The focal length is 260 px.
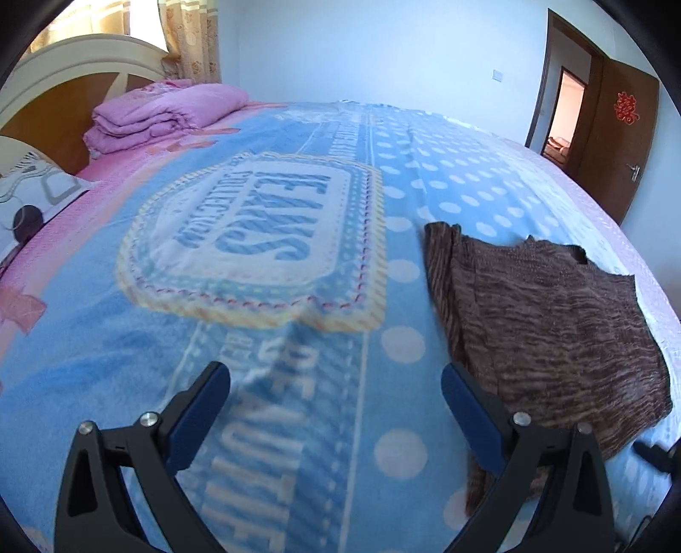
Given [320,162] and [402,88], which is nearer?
[320,162]

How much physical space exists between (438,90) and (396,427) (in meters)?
2.215

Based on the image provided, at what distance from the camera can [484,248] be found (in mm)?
246

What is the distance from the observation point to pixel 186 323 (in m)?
0.169

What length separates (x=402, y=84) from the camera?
1.458 metres

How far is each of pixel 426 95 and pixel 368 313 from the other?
211.4 centimetres

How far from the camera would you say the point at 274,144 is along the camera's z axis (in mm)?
422

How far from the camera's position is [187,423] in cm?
6.6

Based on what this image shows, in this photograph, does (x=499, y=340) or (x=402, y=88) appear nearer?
(x=499, y=340)

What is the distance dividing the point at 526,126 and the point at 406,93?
3.648ft

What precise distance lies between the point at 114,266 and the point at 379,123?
694mm

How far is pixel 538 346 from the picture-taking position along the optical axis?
16.3 cm

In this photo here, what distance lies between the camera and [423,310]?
7.45 inches

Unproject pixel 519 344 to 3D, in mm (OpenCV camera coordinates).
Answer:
(150, 44, 165)

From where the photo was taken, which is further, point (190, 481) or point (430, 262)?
point (430, 262)

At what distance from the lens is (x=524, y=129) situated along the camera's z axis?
1451 mm

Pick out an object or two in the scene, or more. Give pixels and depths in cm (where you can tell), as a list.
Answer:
- open brown door [613,141]
- folded pink quilt [166,115]: 50.3 cm
- pillow [30,200]
- brown knitted garment [549,323]: 17.8 cm
- wooden headboard [64,94]
- blue dotted blanket [264,349]: 15.8 cm

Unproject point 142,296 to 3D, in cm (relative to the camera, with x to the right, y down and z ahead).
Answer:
(-16.2, 0.6, 18.0)
